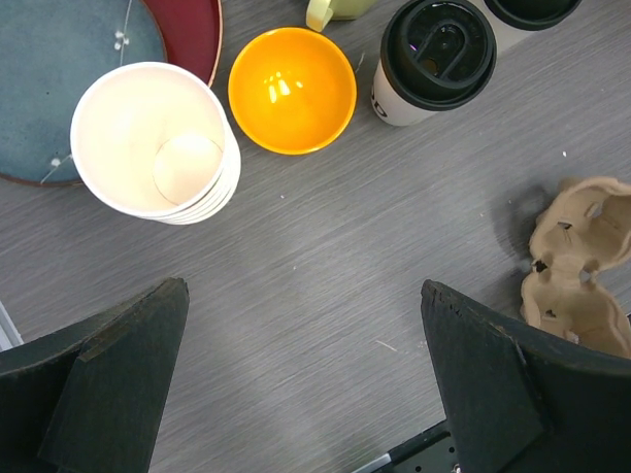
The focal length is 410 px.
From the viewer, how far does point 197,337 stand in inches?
15.90

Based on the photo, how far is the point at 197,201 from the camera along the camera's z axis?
23.9 centimetres

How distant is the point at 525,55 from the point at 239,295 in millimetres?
394

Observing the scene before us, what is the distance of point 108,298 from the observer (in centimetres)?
39.6

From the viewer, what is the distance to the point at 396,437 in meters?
0.42

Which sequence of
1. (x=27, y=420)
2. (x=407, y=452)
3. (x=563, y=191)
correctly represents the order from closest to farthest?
(x=27, y=420)
(x=563, y=191)
(x=407, y=452)

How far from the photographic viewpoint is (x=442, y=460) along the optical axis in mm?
421

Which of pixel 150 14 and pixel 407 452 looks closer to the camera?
pixel 150 14

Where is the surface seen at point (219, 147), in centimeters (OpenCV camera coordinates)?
(-7.9, -7.2, 32.9)

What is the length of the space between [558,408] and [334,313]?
1.151 ft

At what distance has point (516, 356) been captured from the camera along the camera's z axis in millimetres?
83

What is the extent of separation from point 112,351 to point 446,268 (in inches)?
14.99

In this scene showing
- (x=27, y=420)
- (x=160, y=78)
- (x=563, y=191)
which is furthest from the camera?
(x=563, y=191)

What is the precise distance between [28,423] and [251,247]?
13.56 inches

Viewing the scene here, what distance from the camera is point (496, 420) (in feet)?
0.30

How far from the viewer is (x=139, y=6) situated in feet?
1.22

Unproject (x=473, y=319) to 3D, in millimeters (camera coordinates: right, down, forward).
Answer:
(40, 21, 103)

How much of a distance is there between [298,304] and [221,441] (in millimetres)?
160

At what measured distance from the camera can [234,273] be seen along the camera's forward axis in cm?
40.7

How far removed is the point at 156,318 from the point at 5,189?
37.9 cm

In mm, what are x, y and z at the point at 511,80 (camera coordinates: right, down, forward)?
(209, -166, 429)

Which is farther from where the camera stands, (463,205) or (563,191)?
(463,205)

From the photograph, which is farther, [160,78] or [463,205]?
[463,205]
